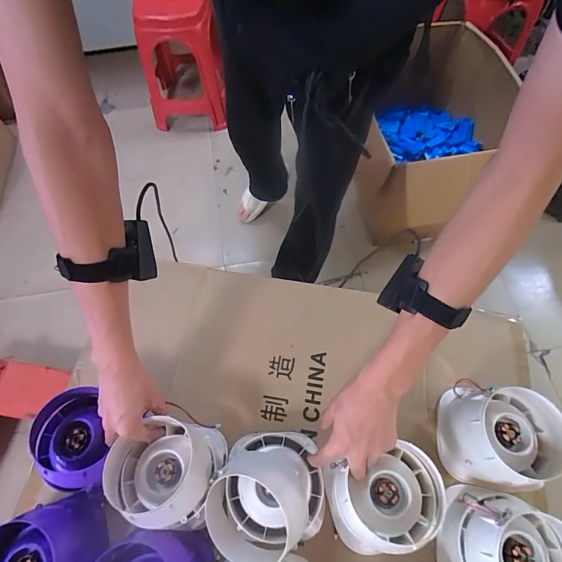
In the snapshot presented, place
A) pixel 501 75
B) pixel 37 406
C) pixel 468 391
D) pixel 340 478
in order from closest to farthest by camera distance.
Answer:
pixel 340 478 → pixel 468 391 → pixel 37 406 → pixel 501 75

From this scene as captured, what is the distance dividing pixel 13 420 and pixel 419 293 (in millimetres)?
1280

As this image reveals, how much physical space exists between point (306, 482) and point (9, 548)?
1.241ft

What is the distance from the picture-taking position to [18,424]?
103.5cm

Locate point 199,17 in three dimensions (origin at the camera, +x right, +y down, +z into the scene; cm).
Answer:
(-30.1, -95.5, 132.8)

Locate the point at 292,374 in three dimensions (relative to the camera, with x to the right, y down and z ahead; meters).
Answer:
(0.019, 0.156, 0.566)

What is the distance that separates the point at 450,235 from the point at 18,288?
148.5 cm

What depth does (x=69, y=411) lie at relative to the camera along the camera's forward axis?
487 mm

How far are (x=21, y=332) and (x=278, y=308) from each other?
1.08 metres

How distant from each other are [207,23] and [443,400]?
1496 millimetres

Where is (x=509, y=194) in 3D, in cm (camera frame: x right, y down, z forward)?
(18.9, -7.1, 30.1)

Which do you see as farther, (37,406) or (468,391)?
(37,406)

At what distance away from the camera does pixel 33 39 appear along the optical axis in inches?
9.29

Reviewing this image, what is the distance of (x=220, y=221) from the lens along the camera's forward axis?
1.43m

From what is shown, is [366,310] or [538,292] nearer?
[366,310]

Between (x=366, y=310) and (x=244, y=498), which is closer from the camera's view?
(x=244, y=498)

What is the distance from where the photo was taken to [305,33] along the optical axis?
44.8 centimetres

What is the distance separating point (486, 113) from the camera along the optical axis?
1276 mm

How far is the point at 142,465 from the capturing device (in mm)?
440

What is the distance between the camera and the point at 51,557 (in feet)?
1.26

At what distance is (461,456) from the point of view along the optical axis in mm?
484

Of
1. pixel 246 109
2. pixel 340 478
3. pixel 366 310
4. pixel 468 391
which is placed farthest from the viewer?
pixel 246 109

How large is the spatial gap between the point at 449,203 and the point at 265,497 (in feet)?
3.05
